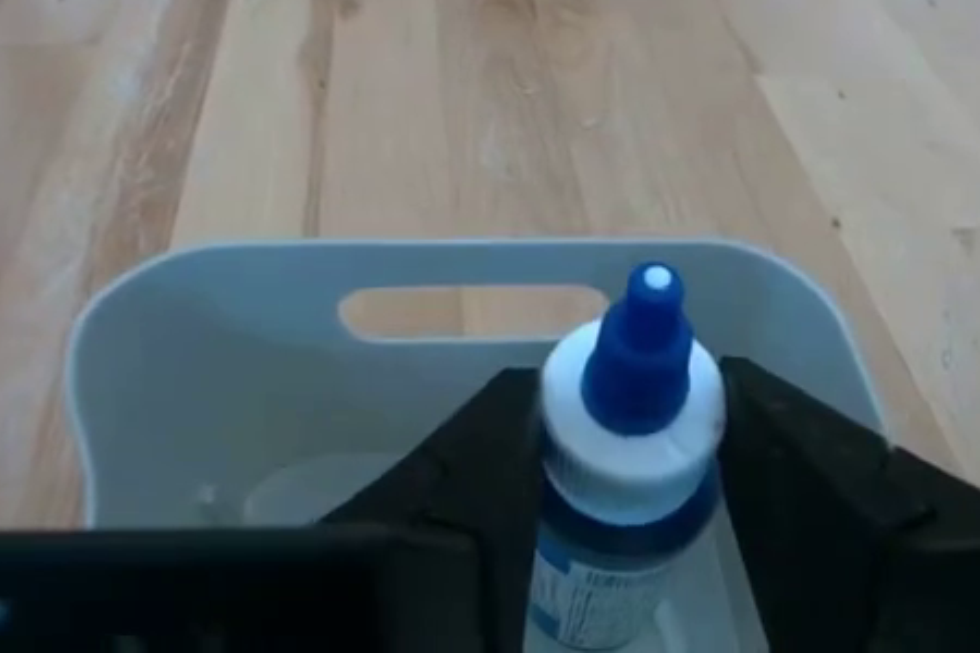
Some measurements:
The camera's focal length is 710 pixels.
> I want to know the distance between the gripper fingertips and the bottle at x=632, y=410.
2 cm
